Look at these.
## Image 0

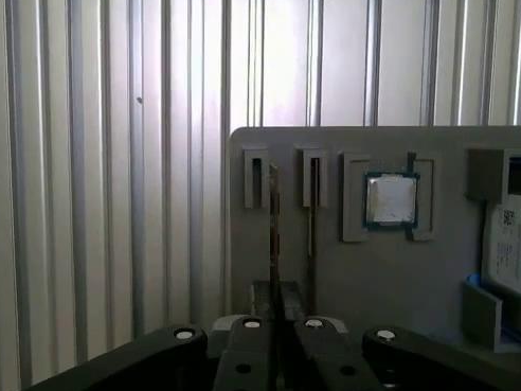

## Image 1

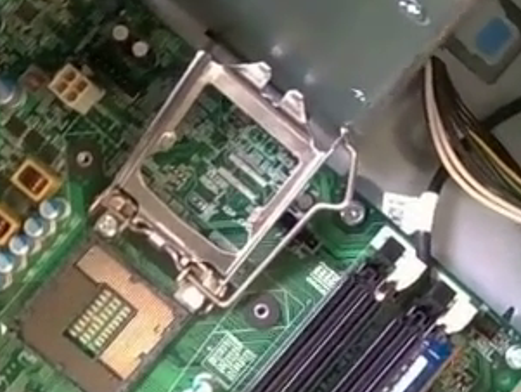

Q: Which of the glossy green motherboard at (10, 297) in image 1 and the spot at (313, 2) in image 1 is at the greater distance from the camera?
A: the glossy green motherboard at (10, 297) in image 1
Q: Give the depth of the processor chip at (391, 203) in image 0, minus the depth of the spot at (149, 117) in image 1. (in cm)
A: 4.4 centimetres
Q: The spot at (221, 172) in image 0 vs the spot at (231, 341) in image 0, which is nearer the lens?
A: the spot at (231, 341) in image 0
